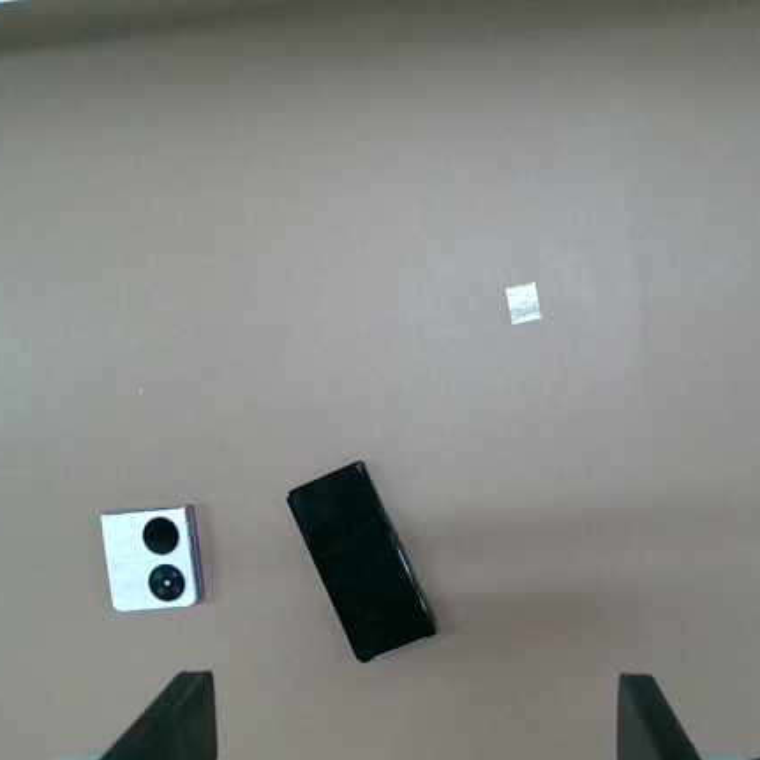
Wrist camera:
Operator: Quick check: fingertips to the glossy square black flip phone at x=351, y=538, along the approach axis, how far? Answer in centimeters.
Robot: Approximately 39.4 centimeters.
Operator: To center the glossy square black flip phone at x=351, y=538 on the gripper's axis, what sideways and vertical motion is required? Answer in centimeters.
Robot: 8.0 centimeters to the left / 6.1 centimeters down.
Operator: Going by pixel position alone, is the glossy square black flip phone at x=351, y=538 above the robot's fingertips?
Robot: Yes.
